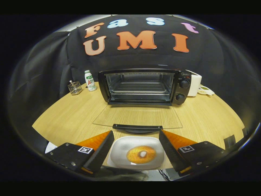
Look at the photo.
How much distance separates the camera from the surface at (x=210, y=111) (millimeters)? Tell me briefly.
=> In camera coordinates, the surface at (x=210, y=111) has a depth of 290 mm.
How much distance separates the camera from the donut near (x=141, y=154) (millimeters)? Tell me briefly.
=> In camera coordinates, the donut near (x=141, y=154) has a depth of 169 mm.
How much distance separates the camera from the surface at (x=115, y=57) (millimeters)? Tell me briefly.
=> In camera coordinates, the surface at (x=115, y=57) has a depth of 877 mm.
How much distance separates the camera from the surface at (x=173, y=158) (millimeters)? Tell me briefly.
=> In camera coordinates, the surface at (x=173, y=158) has a depth of 69 mm.
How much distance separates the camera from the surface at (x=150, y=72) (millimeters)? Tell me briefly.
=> In camera coordinates, the surface at (x=150, y=72) has a depth of 308 mm.
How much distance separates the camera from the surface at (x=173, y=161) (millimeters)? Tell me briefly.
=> In camera coordinates, the surface at (x=173, y=161) has a depth of 67 mm.
